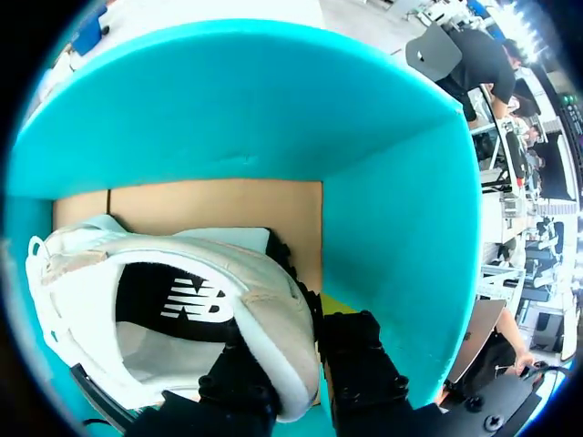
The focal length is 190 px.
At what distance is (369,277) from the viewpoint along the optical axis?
10.5 centimetres

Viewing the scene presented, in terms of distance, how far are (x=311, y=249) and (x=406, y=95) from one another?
0.144 meters

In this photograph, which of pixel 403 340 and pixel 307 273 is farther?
pixel 307 273

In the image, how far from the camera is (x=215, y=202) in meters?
0.144

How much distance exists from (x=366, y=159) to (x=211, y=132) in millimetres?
83

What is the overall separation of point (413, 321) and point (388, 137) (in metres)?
0.085

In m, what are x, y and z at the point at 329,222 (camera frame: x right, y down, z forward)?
(0.021, -0.001, 0.158)

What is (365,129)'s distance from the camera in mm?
69

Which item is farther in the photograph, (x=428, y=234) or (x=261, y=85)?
(x=428, y=234)

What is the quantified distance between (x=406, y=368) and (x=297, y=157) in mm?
131

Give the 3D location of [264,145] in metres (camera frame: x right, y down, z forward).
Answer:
(-0.019, -0.038, 0.087)

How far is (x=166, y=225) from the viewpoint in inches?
5.17

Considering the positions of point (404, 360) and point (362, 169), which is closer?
point (404, 360)

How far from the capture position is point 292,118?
0.063m

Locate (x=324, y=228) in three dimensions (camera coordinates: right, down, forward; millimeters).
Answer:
(18, 4, 166)

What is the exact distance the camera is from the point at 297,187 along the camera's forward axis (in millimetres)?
164

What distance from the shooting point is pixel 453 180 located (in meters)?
0.052

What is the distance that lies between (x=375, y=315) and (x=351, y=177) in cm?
8.8

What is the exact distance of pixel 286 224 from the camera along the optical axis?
0.534ft

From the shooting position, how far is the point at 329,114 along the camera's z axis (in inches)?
2.34

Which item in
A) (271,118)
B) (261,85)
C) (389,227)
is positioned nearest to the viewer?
(261,85)

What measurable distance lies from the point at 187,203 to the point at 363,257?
14.0 cm

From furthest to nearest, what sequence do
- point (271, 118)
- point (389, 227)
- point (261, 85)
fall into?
point (389, 227)
point (271, 118)
point (261, 85)
